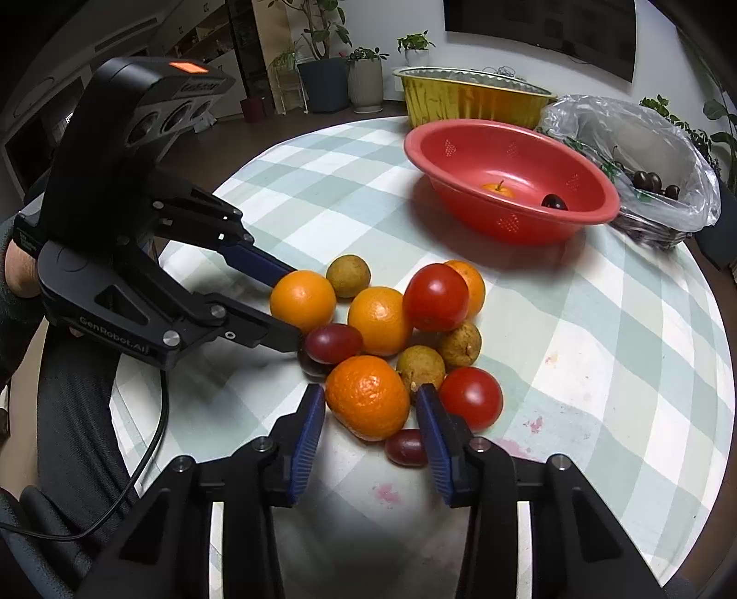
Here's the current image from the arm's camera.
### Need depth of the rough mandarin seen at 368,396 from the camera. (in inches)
4.5 in, roughly.

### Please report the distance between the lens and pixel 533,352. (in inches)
I'd estimate 5.9 in.

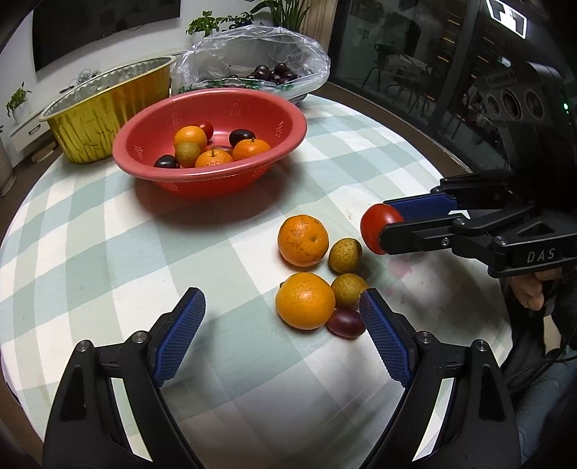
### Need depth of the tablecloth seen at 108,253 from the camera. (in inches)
5.7 in, roughly.

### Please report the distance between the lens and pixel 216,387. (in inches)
I'd estimate 4.2 in.

